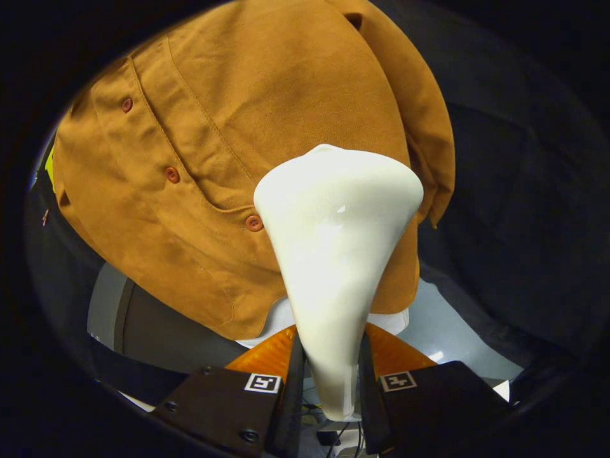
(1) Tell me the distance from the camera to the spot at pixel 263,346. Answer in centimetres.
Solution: 10.4 centimetres.
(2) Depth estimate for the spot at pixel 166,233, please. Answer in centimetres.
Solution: 17.2 centimetres.
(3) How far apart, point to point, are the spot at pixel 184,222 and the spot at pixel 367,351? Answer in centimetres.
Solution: 17.4 centimetres.
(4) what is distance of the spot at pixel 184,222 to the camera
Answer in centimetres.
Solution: 15.9 centimetres.
